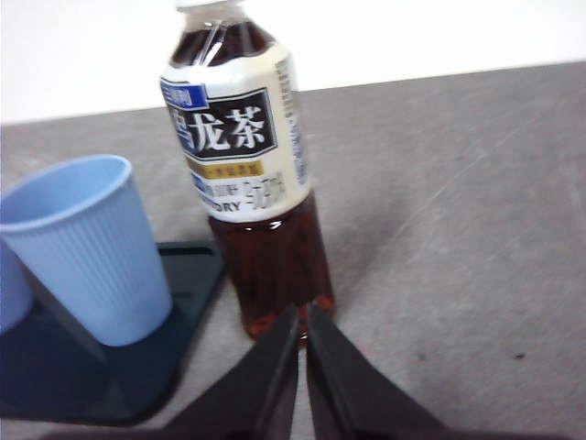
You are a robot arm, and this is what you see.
1. How much approach distance remains between the fingertips and the bottle at (226, 80)? Give it in centimetres. Round it.
8 cm
2. The bottle at (226, 80): left or right of the hand?
left
3. In the camera's picture, would you move the gripper up or down to point at the bottle at (226, 80)?
up
